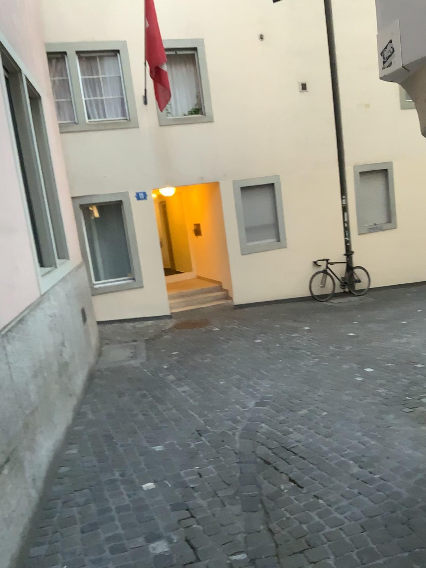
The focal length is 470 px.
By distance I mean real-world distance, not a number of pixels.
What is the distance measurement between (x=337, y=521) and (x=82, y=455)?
78.9 inches

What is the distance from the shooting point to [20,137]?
491 centimetres

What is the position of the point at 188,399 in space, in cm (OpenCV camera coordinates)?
(-23, 120, 468)

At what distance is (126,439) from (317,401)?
1698mm

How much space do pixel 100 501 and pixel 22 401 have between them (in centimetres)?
78

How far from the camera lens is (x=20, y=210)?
3766 millimetres

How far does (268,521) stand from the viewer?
8.44 feet

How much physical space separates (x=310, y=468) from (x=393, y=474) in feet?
1.65

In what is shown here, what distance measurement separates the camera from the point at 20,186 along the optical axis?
399 cm

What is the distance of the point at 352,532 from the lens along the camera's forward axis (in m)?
2.35

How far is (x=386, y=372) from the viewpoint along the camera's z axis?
4824mm

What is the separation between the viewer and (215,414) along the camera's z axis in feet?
13.8

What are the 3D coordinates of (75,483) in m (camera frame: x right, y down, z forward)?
(-0.91, 1.37, 3.16)

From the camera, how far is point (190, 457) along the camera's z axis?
11.3ft

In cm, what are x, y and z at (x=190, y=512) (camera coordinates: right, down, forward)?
(-12, 136, 274)

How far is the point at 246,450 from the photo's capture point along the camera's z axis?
11.3 ft
